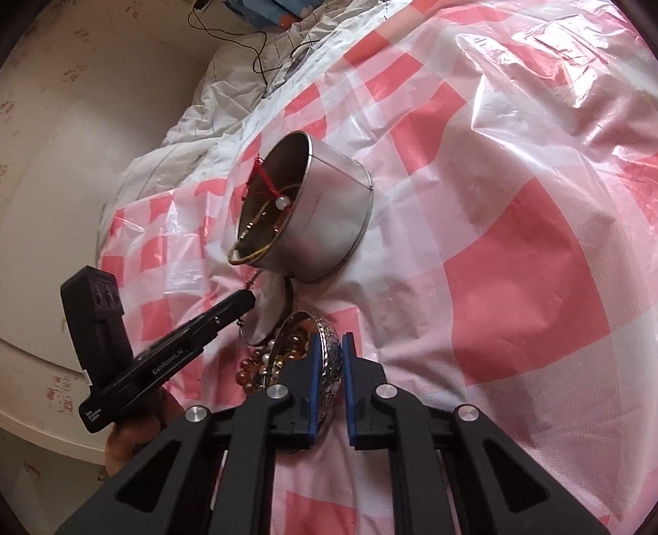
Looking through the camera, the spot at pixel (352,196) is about 147 millimetres away.
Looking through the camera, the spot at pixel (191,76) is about 800 millimetres away.
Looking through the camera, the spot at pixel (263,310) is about 212 millimetres away.
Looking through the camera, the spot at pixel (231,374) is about 205 millimetres away.
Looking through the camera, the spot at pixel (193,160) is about 514 millimetres away.
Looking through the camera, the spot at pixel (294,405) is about 76 millimetres away.
